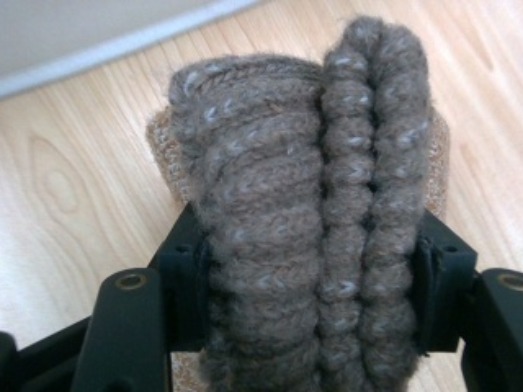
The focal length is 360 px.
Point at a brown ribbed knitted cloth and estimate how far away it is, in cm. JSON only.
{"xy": [290, 138], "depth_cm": 8.0}
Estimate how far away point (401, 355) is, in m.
0.078
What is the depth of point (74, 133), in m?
0.188
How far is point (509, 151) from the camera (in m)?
0.237
